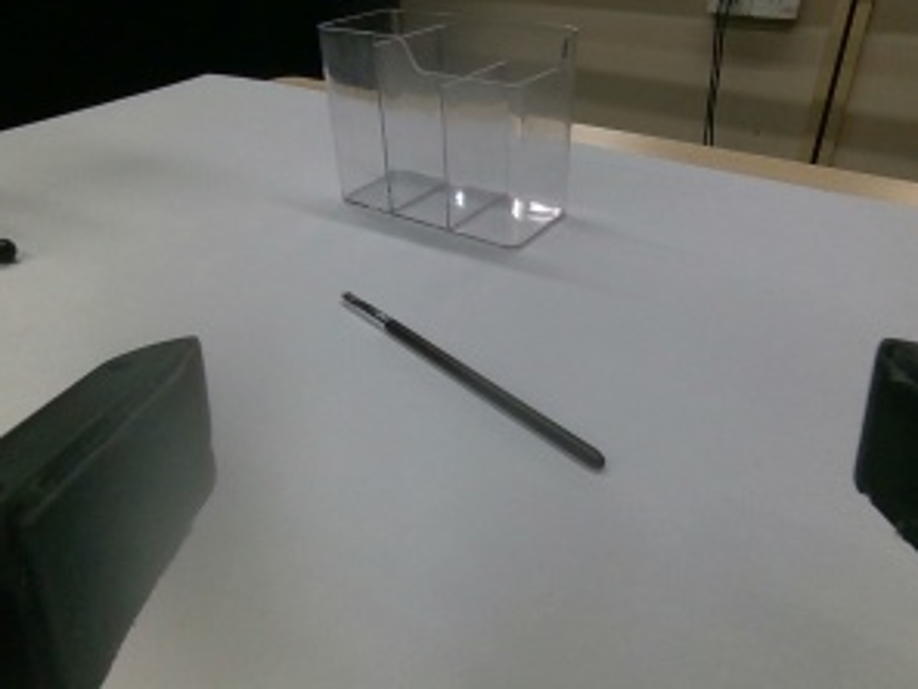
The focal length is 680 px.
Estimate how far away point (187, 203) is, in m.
0.412
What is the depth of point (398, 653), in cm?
16.9
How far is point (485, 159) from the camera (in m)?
0.328
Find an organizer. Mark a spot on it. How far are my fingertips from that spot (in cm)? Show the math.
Where the fingertips would meet: pixel (526, 354), depth ≈ 11.2 cm
Organizer: pixel (448, 85), depth ≈ 32.0 cm
Ahead = object depth - fingertip depth = 32.0 - 11.2 = 20.8 cm
Right of the fingertips ≈ -2.1 cm
Down from the fingertips ≈ -11.5 cm
Total distance = √(ahead² + right² + down²) = √(20.8² + (-2.1)² + (-11.5)²) = 23.9 cm
